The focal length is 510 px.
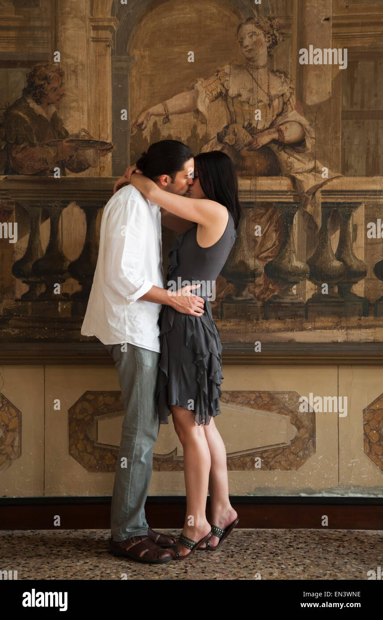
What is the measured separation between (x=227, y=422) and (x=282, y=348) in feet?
1.74

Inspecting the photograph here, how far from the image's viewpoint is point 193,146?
9.49 ft

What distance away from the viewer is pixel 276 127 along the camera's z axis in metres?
2.89

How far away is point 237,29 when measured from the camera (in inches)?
113

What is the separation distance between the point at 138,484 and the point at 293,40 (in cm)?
254

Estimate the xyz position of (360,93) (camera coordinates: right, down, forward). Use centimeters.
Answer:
(96, -122, 288)

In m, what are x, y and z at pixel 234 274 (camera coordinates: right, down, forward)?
(0.25, -0.20, 2.93)

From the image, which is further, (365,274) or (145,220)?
(365,274)

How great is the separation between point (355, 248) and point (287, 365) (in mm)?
776

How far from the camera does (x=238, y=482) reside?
2.91 meters

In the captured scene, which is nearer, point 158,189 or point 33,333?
point 158,189

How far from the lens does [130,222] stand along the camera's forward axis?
235 cm

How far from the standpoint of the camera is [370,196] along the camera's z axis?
9.54 ft

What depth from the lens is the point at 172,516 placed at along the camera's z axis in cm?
286

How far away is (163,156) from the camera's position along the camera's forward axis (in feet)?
7.91

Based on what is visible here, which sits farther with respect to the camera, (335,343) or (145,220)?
(335,343)

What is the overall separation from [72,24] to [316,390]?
249 centimetres

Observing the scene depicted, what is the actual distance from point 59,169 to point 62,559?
2059mm

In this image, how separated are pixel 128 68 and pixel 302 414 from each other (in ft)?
7.24

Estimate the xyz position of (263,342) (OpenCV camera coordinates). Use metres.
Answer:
(0.41, 0.18, 2.91)

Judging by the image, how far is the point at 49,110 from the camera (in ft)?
9.45
